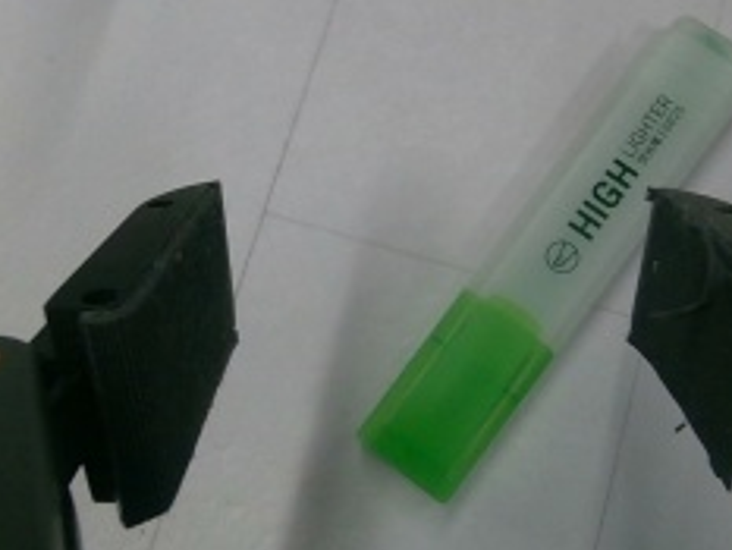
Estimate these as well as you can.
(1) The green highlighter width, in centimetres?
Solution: 2.2
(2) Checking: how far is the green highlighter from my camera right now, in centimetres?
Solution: 14.2
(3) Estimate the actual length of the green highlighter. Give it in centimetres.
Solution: 11.6
